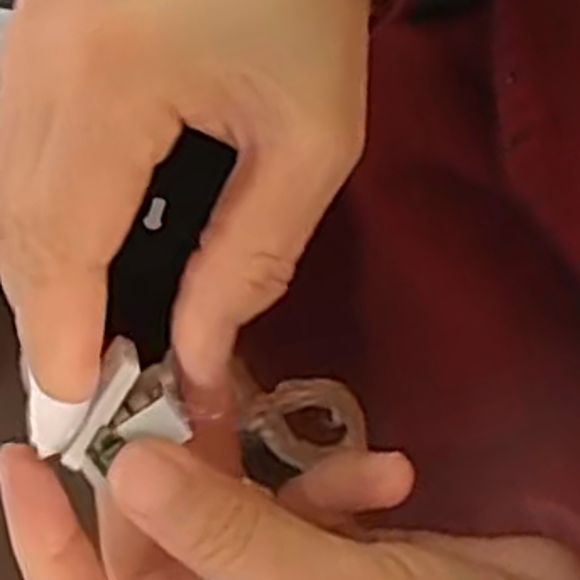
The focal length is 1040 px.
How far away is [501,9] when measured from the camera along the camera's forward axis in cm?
32.0

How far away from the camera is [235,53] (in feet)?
0.665

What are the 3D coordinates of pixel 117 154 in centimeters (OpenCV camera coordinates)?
(-3.3, -2.6, 19.6)

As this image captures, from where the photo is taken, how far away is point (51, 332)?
0.688 ft

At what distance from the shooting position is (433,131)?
0.383 meters

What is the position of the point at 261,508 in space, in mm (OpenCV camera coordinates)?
(-7, 46, 226)

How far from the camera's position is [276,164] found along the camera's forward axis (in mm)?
213

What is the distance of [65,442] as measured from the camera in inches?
8.80

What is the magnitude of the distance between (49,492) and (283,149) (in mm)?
91

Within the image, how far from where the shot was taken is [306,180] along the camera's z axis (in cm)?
21.5

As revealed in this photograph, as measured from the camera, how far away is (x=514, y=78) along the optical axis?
32.4cm

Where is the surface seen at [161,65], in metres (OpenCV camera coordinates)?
(-0.024, -0.043, 0.194)

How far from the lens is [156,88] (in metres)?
0.195
